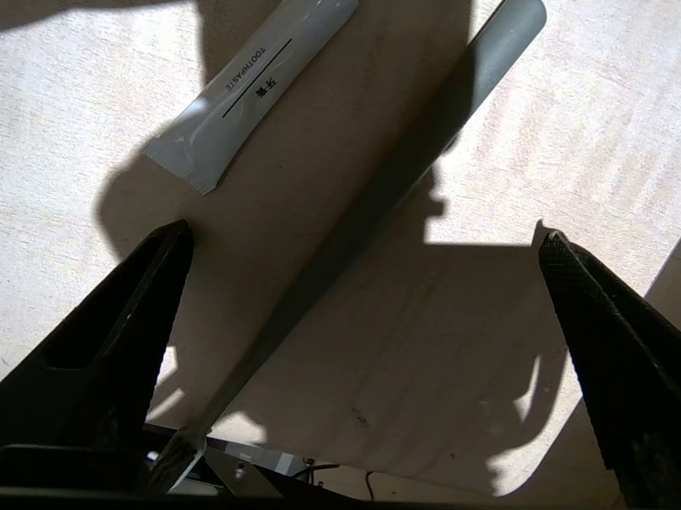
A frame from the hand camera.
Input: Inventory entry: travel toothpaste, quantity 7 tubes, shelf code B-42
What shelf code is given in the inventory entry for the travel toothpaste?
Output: The shelf code given is B-42.
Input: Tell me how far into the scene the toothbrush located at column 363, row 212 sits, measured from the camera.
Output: 11.6 cm
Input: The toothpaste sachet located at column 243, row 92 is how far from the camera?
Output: 10.3 cm
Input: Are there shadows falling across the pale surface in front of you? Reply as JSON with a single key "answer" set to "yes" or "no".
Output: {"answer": "yes"}
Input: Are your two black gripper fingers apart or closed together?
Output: Apart
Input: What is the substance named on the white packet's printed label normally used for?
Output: It is normally used for cleaning teeth.
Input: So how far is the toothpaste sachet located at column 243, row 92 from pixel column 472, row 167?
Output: 5.8 cm
